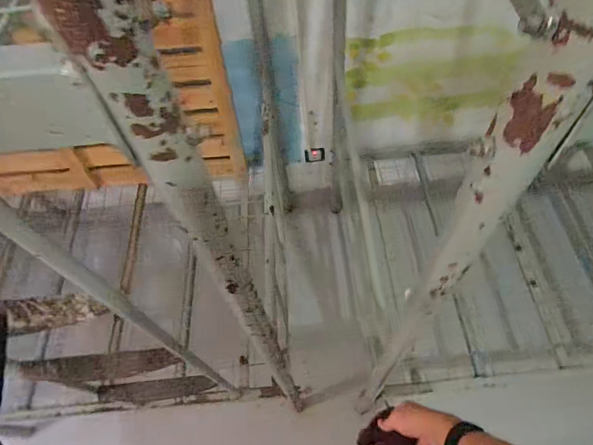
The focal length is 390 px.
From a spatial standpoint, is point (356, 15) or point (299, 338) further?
point (299, 338)

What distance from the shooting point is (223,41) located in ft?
3.838

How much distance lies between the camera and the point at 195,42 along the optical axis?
1156 millimetres

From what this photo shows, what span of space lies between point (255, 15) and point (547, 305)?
1294 millimetres

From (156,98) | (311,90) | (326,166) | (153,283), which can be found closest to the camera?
(156,98)

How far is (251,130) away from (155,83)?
1.248m

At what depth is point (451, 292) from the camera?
1.274 m

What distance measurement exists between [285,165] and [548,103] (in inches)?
61.53

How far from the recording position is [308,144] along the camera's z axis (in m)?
1.637

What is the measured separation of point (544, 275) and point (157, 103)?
1441 mm

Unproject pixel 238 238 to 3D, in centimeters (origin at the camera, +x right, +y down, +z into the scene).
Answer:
(-20.5, 5.9, 140.9)

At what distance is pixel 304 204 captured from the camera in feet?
6.010

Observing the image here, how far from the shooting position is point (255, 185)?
5.195 feet

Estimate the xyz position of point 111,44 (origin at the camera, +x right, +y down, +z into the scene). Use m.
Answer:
(-0.081, -0.078, 0.176)

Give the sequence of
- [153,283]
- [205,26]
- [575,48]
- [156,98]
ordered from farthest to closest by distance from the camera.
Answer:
[153,283], [205,26], [156,98], [575,48]

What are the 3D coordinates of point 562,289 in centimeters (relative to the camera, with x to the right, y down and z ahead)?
(89.0, 22.3, 128.6)

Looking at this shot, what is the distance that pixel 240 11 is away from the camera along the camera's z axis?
3.660 feet

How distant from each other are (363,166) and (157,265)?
918mm

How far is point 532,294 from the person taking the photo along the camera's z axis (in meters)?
1.325

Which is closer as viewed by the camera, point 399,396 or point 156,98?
point 156,98

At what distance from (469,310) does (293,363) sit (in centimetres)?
72.6

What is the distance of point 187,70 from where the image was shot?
122.1cm
